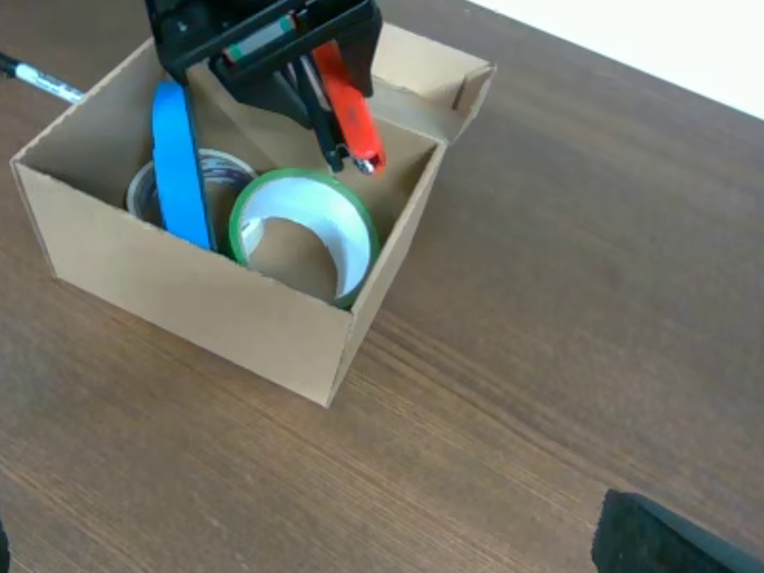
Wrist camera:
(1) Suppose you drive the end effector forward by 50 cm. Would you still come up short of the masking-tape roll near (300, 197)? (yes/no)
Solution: No.
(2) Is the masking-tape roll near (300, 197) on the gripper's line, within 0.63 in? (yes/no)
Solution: No.
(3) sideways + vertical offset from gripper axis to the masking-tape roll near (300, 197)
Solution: 0.5 cm left and 3.2 cm down.
